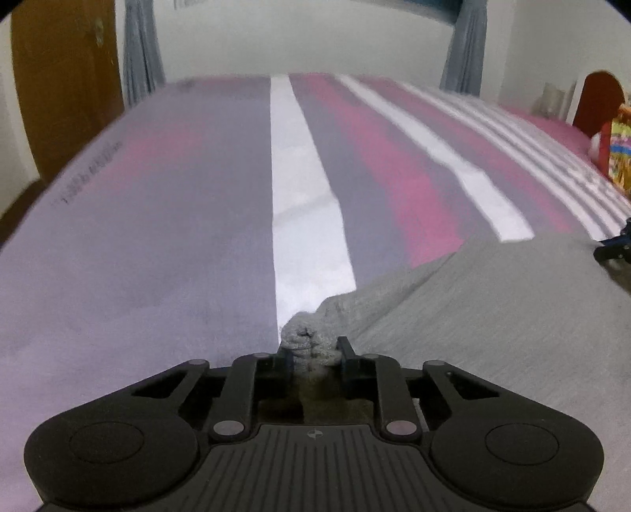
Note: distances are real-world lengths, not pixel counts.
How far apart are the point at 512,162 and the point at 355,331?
16.61 inches

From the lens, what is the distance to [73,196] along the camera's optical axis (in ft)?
0.762

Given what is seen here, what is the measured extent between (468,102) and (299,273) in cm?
85.9

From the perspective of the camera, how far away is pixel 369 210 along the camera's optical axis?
0.763 ft

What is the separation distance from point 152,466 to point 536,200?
419mm

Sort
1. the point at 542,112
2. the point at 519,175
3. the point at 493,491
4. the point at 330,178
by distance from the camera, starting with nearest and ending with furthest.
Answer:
the point at 493,491 → the point at 330,178 → the point at 519,175 → the point at 542,112

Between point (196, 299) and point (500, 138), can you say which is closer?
point (196, 299)

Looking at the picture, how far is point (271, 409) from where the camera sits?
0.118m

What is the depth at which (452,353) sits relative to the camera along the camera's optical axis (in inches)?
5.51

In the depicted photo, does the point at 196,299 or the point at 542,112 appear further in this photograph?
the point at 542,112

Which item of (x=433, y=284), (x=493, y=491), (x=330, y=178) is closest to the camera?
(x=493, y=491)

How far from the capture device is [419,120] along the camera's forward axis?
442 mm

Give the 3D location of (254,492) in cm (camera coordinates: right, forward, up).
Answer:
(-1.1, 4.2, -4.0)

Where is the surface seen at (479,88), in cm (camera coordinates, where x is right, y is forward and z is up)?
(103.1, 138.5, 116.8)

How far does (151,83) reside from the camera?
3.416 ft

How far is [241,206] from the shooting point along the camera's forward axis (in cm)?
22.5

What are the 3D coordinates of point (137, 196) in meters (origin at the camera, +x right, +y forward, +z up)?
(-0.165, 0.231, 0.071)

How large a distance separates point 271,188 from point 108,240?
145mm

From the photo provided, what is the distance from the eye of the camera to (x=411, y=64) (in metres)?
1.359

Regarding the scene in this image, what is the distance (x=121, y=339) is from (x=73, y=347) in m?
0.037

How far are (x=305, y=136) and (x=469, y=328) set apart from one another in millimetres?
292

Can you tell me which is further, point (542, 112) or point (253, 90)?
point (542, 112)

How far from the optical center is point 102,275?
166 millimetres
